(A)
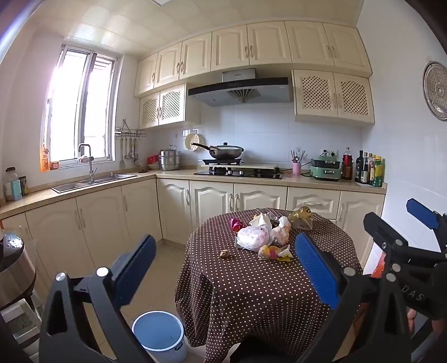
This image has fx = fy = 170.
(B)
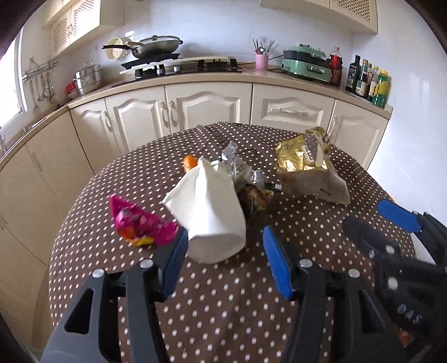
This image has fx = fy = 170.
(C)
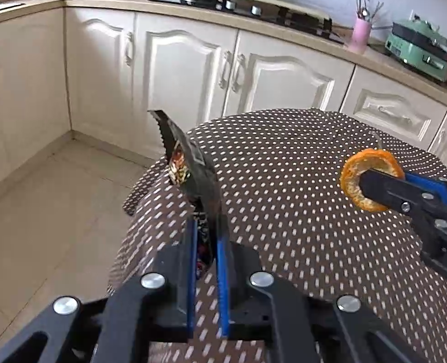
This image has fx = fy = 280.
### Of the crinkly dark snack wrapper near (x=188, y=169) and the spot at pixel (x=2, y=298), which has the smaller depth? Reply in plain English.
Looks like the crinkly dark snack wrapper near (x=188, y=169).

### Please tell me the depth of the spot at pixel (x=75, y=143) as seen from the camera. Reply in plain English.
Looks like 5 feet.

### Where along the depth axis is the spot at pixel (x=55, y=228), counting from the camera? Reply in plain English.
Estimated at 3 feet.

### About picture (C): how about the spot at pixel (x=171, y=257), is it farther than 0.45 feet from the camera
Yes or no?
no

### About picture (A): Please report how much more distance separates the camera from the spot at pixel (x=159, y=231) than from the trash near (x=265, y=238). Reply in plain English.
The spot at pixel (x=159, y=231) sits 4 feet further back.

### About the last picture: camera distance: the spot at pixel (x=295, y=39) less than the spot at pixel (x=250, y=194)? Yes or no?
no

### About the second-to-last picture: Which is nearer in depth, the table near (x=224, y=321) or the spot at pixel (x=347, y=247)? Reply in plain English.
The table near (x=224, y=321) sits closer.

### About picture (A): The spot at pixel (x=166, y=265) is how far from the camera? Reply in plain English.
About 5 feet.

